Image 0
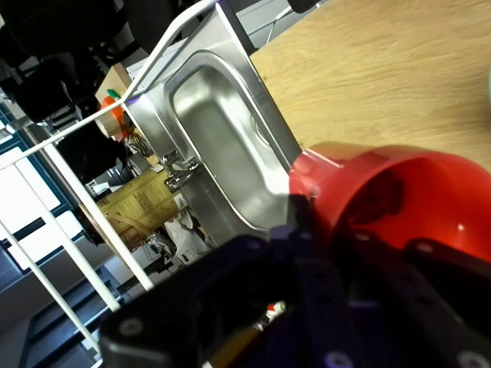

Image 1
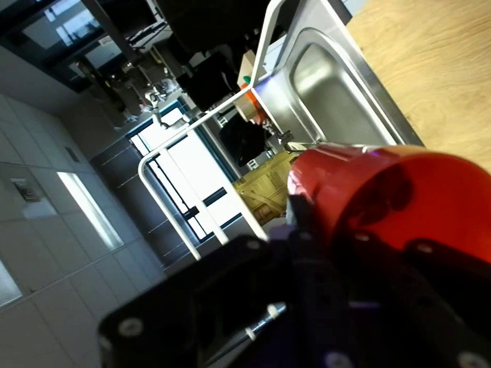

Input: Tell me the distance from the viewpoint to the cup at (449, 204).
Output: 6.5 inches
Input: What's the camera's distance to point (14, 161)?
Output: 134.7 inches
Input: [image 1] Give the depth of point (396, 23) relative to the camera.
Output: 17.3 inches
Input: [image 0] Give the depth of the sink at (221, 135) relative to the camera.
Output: 31.2 inches
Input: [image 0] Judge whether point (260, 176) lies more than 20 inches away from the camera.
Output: yes
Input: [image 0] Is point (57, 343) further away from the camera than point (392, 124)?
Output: yes
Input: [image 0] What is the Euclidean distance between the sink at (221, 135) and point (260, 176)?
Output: 4.7 inches
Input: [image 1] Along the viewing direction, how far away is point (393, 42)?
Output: 18.4 inches
